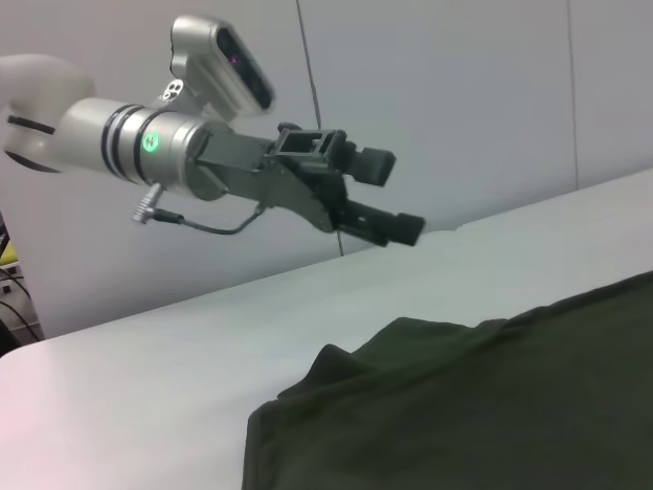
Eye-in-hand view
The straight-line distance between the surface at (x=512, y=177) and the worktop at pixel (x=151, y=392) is 60.8 centimetres.
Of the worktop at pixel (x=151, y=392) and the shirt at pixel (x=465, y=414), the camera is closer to the shirt.
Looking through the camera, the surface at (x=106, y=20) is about 73.3 centimetres away.
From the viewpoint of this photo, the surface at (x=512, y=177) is 94.2 centimetres away.
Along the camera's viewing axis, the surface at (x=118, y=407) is 57.5 centimetres out.
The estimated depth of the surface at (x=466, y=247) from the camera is 81.6 centimetres.
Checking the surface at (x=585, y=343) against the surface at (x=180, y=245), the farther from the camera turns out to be the surface at (x=180, y=245).
